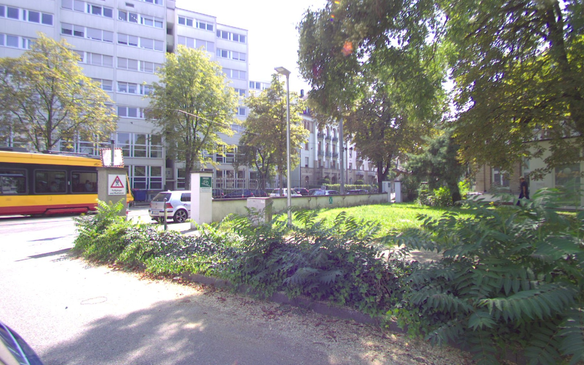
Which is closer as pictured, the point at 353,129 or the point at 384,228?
the point at 384,228

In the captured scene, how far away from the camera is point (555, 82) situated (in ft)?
32.9

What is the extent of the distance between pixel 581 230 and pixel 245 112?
50632 mm

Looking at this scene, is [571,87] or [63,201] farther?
[63,201]

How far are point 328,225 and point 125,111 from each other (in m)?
36.1

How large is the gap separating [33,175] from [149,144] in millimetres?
23523

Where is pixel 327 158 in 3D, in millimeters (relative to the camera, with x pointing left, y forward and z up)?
(-7582, 71849, 4940)

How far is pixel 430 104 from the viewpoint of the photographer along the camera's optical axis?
8.82 m

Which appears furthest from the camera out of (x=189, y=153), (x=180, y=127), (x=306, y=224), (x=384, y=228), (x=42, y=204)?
(x=180, y=127)

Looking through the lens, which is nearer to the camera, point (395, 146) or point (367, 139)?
point (395, 146)

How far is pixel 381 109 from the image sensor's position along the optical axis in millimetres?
30098

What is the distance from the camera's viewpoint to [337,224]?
10.3 m

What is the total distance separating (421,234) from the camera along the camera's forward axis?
8.10m

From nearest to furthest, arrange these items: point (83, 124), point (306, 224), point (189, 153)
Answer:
point (306, 224) < point (83, 124) < point (189, 153)

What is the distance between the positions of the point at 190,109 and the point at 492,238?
95.7 ft

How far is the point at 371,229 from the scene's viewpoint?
8990 millimetres

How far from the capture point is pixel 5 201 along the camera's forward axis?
15808mm

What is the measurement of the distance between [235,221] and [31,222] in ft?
32.8

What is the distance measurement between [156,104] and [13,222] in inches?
1113

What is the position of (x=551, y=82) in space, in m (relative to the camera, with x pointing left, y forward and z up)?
(-7.63, 10.05, 2.85)

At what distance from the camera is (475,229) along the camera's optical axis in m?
8.45

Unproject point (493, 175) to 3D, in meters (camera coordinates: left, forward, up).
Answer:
(-14.13, 23.98, 0.52)

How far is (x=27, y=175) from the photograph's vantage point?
16476mm
